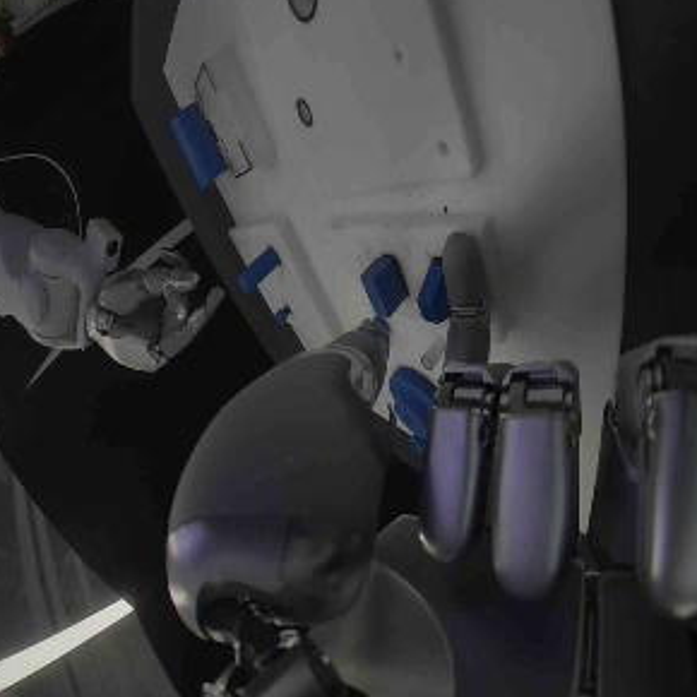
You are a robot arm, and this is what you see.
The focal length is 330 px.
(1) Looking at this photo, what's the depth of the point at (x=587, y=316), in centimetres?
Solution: 10.2
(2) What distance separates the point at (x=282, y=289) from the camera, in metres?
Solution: 0.334
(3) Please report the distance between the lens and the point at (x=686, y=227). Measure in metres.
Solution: 0.060
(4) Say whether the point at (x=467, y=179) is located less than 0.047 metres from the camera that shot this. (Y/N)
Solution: N
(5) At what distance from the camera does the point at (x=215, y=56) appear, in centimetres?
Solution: 17.2
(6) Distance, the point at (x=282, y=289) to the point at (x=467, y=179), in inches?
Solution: 9.8
